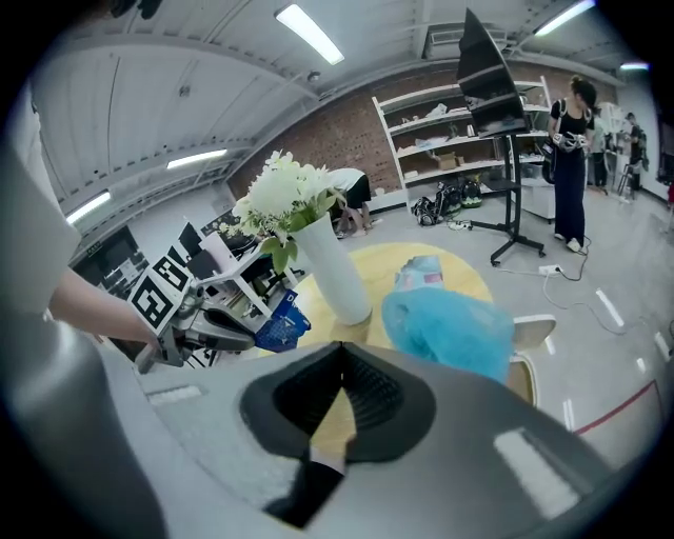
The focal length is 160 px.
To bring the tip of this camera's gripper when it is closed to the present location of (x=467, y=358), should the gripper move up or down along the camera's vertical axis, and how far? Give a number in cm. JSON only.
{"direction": "down", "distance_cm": 5.1}

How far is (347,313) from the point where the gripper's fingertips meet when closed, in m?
0.226

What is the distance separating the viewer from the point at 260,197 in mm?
172

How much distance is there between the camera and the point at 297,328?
0.273m

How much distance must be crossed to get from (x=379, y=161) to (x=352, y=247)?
74.85 inches

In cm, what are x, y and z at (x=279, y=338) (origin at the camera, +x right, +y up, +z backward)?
(-10.5, -12.5, -24.6)

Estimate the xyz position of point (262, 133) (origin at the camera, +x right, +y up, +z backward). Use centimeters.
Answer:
(-185.9, 310.8, -290.3)

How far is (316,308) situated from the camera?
44.7 centimetres

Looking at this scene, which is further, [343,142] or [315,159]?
[315,159]

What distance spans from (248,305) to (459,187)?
3.629 meters

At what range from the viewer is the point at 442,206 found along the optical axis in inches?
74.00

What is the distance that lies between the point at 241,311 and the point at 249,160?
3.883 meters

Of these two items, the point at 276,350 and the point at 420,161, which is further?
the point at 420,161

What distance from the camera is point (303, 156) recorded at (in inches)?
121.59

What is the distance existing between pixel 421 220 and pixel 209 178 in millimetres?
5230

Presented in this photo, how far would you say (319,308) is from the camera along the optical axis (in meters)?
0.442

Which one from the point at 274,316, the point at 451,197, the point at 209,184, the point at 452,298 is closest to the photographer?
the point at 452,298

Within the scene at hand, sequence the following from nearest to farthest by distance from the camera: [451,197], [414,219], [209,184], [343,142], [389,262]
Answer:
[389,262]
[451,197]
[414,219]
[343,142]
[209,184]

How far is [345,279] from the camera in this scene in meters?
0.296

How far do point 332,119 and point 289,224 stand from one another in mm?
3627

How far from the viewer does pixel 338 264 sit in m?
0.284

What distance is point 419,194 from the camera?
2809 mm

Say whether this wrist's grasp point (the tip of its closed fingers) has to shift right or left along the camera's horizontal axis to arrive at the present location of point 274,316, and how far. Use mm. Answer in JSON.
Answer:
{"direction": "left", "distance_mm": 97}

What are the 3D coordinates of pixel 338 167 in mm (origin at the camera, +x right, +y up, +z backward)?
(-63, 2040, -3060)

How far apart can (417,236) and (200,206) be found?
519.9 centimetres

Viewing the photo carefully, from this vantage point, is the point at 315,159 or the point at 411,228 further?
the point at 315,159

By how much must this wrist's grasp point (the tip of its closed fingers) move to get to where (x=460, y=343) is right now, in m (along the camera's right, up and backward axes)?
(0.139, -0.035, -0.035)
